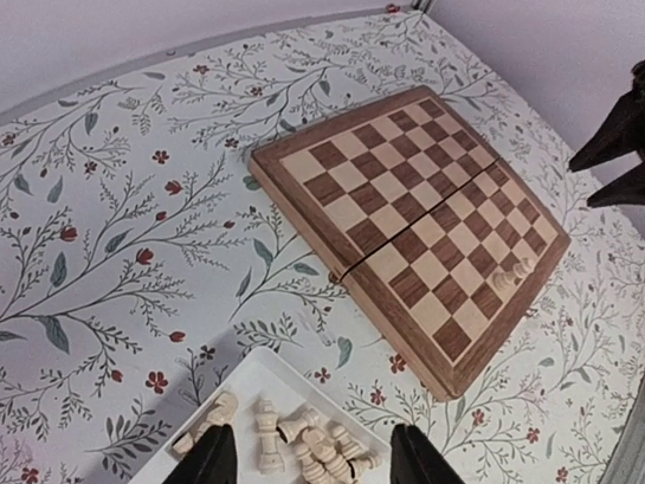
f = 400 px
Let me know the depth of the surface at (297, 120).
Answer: Roughly 0.439 meters from the viewpoint.
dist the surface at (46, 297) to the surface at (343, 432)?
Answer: 0.258 meters or so.
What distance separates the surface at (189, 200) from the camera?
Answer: Roughly 0.352 meters from the viewpoint.
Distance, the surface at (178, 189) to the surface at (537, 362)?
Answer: I get 0.402 meters.
